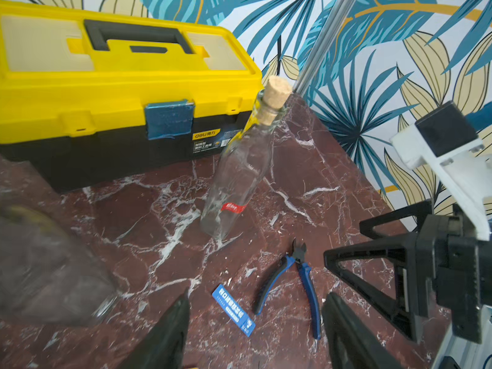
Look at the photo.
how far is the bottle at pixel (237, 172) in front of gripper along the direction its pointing 0.152 m
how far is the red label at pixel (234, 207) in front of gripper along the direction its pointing 0.170 m
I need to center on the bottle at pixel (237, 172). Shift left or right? left
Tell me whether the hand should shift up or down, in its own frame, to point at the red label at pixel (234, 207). down
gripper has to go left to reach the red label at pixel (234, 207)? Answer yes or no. yes
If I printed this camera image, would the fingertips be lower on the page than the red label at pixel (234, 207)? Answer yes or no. yes
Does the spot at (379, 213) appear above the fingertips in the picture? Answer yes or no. yes
